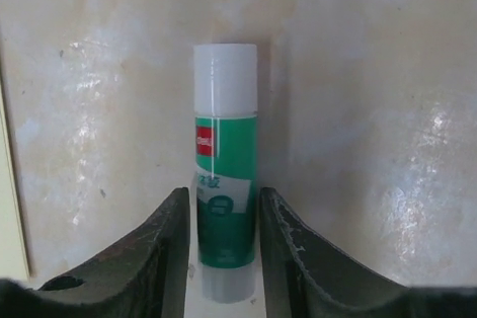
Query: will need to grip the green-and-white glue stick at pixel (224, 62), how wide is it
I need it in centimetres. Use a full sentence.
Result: For the green-and-white glue stick at pixel (224, 62), the width is 1.9 centimetres.
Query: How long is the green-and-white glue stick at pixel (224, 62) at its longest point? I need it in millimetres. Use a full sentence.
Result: The overall length of the green-and-white glue stick at pixel (224, 62) works out to 83 millimetres.
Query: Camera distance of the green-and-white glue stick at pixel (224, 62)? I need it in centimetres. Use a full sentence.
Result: The estimated depth of the green-and-white glue stick at pixel (224, 62) from the camera is 13.4 centimetres.
